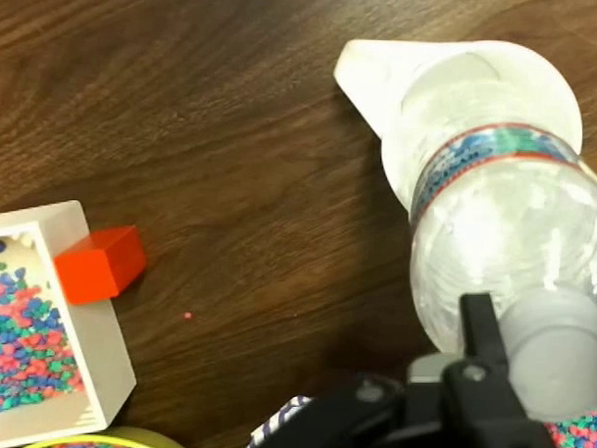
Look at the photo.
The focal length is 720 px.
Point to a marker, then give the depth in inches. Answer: This image doesn't seem to have a marker in it.
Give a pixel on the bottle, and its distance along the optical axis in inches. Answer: 522,230, 7.1 inches
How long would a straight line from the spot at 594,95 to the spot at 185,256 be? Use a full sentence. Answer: Going straight from the spot at 594,95 to the spot at 185,256 covers 11.4 inches.
